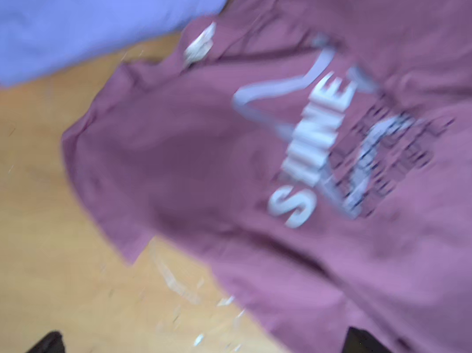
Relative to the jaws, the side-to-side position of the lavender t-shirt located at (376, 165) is 0.145 m to the right.
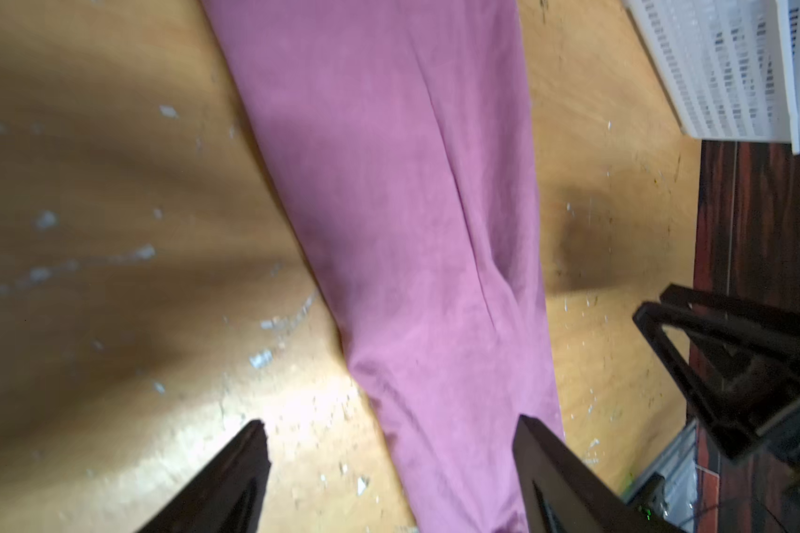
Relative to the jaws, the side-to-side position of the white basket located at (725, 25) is 0.300 m to the right.
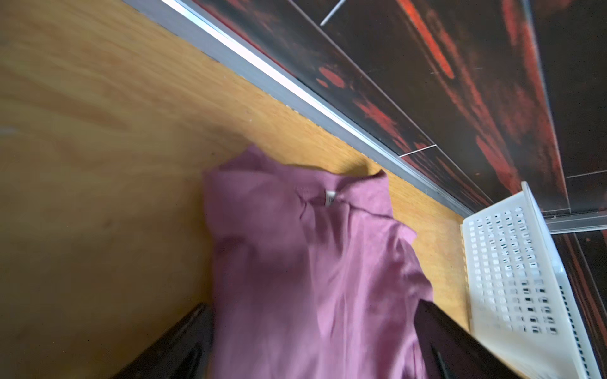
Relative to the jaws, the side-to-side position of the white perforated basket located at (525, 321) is 0.273 m to the right.
